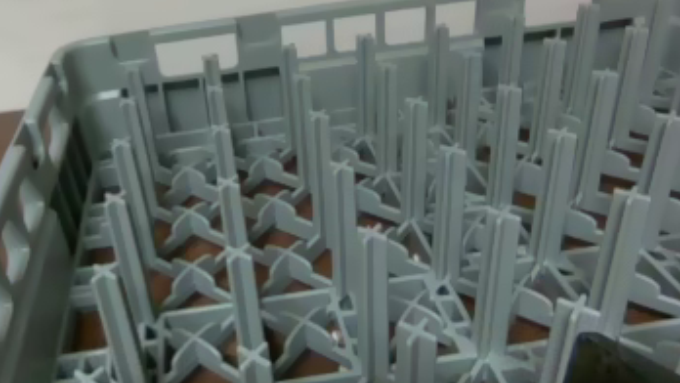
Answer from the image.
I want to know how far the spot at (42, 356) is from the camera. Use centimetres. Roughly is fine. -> 28 centimetres
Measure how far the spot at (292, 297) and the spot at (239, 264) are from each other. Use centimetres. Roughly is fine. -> 5 centimetres
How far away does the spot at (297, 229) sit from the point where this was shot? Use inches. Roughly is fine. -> 16 inches
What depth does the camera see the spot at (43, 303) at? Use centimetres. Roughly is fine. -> 30 centimetres
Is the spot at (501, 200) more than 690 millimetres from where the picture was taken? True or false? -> false
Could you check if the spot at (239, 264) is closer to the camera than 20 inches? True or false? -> true
